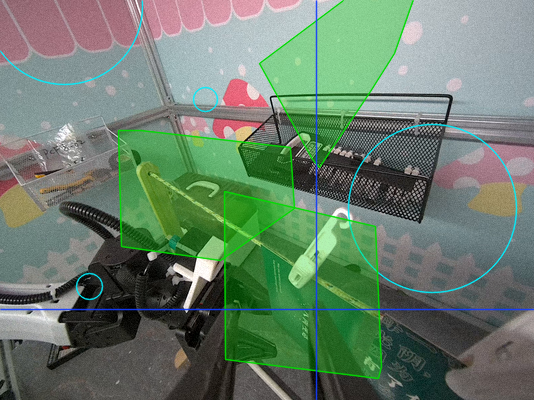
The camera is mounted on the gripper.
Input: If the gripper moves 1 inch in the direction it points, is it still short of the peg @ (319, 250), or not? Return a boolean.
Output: true
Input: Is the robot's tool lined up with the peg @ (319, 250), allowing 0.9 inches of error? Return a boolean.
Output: false
